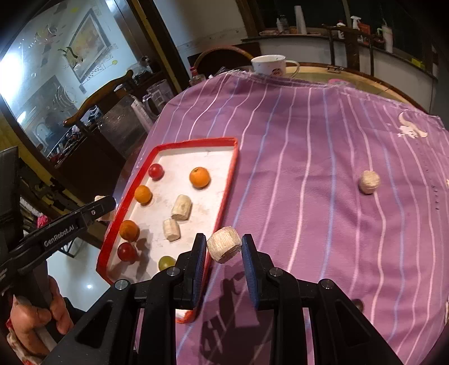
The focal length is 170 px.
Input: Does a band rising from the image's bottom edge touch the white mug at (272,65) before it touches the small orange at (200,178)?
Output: No
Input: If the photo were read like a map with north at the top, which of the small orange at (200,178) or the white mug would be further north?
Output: The white mug
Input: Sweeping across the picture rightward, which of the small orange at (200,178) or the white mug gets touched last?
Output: The white mug
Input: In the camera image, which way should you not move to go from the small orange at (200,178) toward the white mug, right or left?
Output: Left
